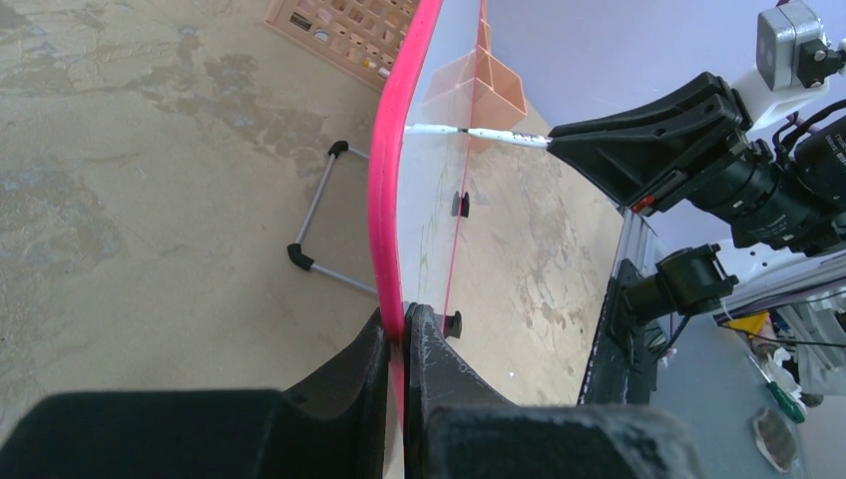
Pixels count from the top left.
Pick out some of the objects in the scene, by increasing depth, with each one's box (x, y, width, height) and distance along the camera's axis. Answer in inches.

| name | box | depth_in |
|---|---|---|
| gray metal rod frame | [287, 141, 90, 155] | 14.0 |
| orange plastic box | [264, 0, 154, 90] | 19.3 |
| yellow object | [727, 311, 42, 23] | 36.9 |

